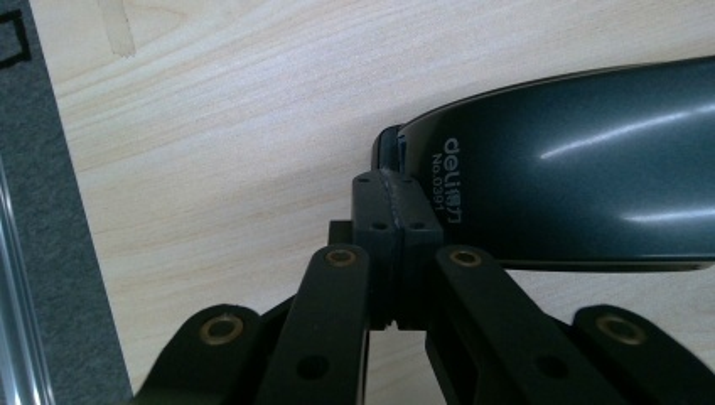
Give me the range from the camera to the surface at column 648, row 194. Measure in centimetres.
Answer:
7.3 centimetres
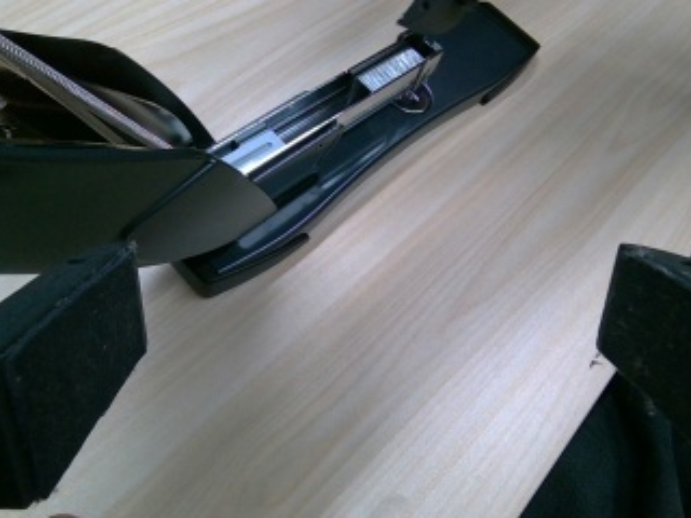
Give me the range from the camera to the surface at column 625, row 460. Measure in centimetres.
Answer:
21.2 centimetres
